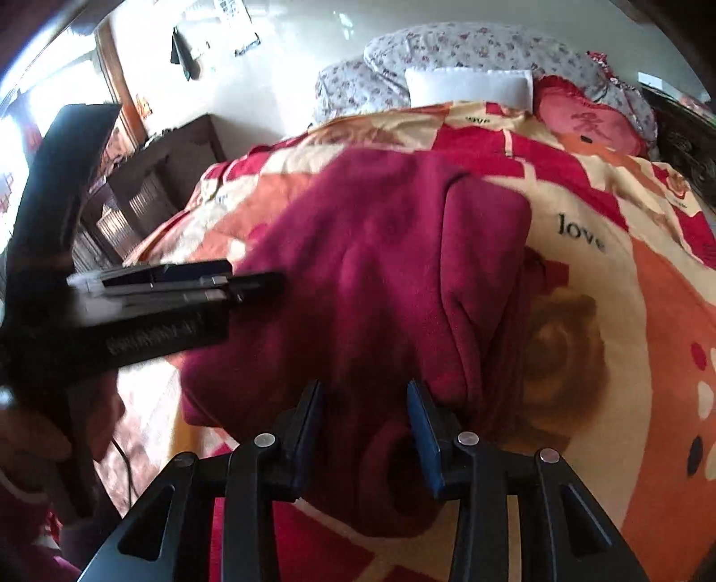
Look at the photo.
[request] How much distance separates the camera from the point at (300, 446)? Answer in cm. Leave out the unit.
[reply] 7.4
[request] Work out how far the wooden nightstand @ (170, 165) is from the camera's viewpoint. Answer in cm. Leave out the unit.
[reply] 158.4
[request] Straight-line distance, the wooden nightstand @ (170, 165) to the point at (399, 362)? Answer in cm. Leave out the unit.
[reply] 248.0
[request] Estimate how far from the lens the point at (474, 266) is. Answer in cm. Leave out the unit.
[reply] 12.7
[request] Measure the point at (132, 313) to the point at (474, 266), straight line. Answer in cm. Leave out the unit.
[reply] 14.4
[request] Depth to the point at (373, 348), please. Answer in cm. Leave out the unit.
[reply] 12.8
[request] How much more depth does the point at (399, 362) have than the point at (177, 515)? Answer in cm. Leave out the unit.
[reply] 8.1
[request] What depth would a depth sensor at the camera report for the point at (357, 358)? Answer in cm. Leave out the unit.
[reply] 12.7
